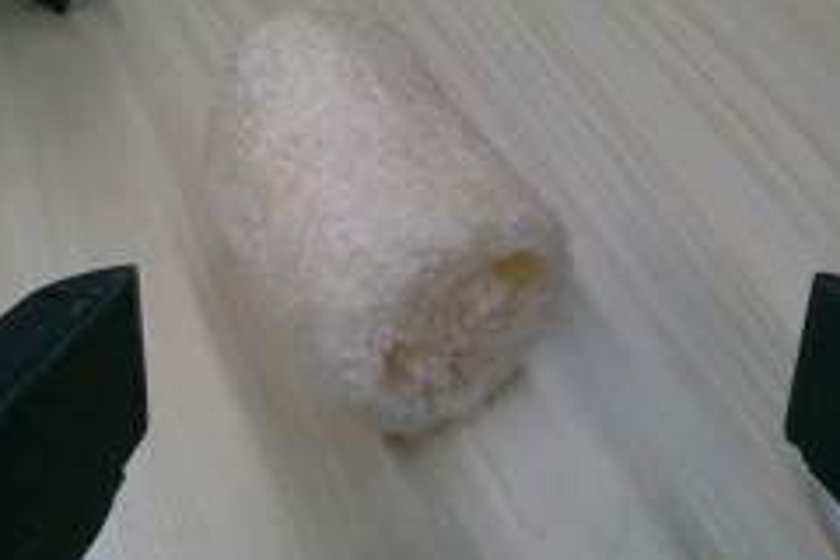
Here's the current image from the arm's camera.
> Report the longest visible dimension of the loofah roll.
Around 97 mm.
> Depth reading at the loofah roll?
Around 143 mm.
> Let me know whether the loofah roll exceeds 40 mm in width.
Yes.
